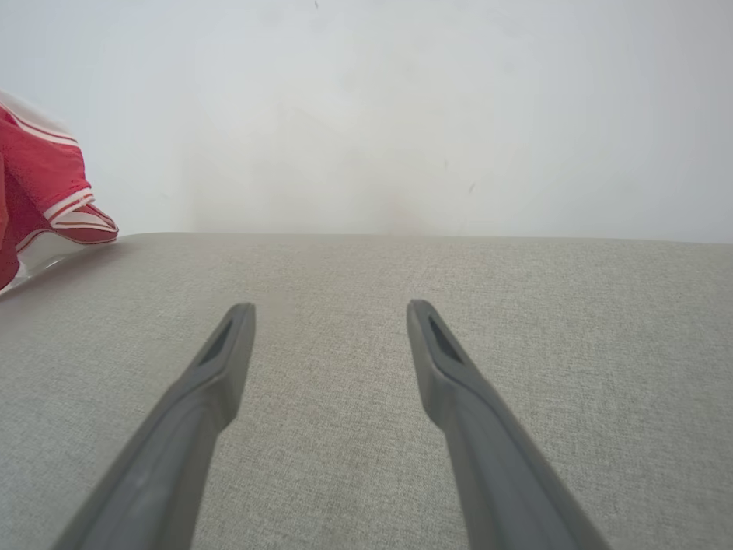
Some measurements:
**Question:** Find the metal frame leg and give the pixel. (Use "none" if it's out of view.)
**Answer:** none

